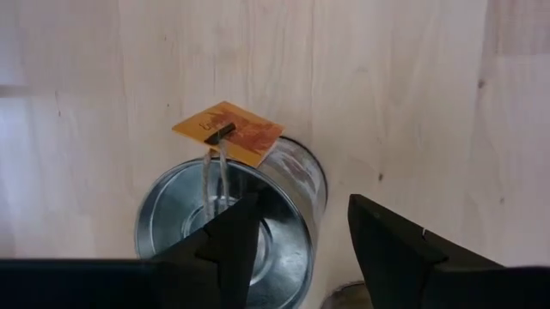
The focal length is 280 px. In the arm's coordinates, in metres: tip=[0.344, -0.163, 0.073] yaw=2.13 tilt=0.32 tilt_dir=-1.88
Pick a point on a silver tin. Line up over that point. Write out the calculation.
Silver tin: pixel (289, 172)
Where the gripper would land: (303, 205)
Gap right in the image ≈ -0.008 m
Gap up in the image ≈ 0.011 m
Image right, in the arm's axes = (cos(yaw), sin(yaw)) = (cos(2.13), sin(2.13)) = (-0.531, 0.848)
Image up, in the arm's axes = (-sin(yaw), cos(yaw)) = (-0.848, -0.531)
Move = gap right × image right + gap up × image up = -0.008 × (-0.531, 0.848) + 0.011 × (-0.848, -0.531) = (-0.005, -0.013) m
New position = tip + move = (0.344, -0.163) + (-0.005, -0.013) = (0.339, -0.176) m
Distance to move = √((-0.005)² + (-0.013)²) = 0.014 m
Lined up to begin with (within 0.02 m)? 0.014 < 0.02, so yes
